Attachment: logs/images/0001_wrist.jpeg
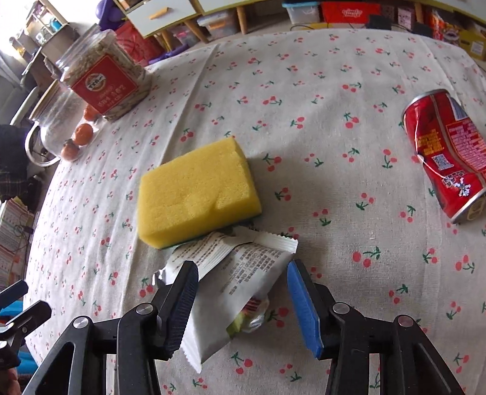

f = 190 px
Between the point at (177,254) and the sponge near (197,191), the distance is 46 mm.
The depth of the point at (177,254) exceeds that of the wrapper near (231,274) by 21 mm.
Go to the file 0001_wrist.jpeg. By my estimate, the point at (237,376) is 117 mm from the camera.
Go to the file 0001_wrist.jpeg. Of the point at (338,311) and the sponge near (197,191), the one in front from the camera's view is the point at (338,311).
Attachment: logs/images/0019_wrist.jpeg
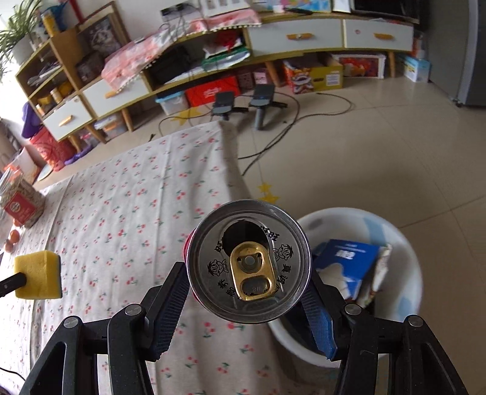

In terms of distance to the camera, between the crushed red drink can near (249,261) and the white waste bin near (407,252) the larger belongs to the white waste bin.
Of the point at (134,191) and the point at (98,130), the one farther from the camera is the point at (98,130).
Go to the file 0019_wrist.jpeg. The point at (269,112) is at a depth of 973 mm.
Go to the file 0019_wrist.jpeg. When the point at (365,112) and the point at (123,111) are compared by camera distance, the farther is the point at (123,111).
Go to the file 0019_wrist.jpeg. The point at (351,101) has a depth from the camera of 930 mm.
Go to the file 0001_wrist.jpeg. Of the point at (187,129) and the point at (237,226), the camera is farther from the point at (187,129).
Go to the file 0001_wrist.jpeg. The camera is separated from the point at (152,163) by 213 mm.
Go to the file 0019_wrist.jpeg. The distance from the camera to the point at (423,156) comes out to 656 mm.
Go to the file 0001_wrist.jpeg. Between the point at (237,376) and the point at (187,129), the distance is 224 mm.
